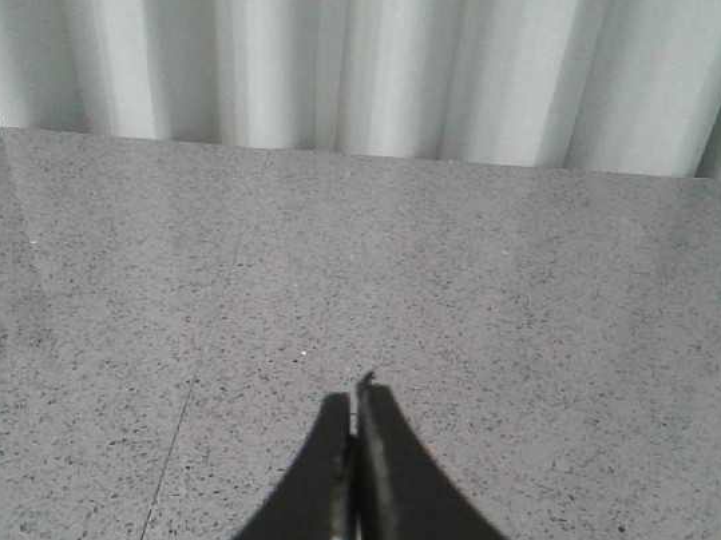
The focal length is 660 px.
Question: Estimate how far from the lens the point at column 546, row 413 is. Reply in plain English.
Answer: Close to 0.402 m.

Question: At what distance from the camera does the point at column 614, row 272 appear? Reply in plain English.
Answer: Roughly 0.535 m from the viewpoint.

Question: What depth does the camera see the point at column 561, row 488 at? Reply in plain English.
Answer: Its depth is about 0.360 m.

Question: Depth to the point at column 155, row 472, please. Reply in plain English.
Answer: It's 0.346 m away.

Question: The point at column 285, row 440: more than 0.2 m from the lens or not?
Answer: Yes

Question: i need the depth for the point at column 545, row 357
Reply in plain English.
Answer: About 0.444 m.

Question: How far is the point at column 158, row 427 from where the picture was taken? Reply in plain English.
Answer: Roughly 0.370 m from the viewpoint.

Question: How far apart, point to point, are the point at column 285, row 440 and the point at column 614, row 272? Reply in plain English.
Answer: Just about 0.310 m.

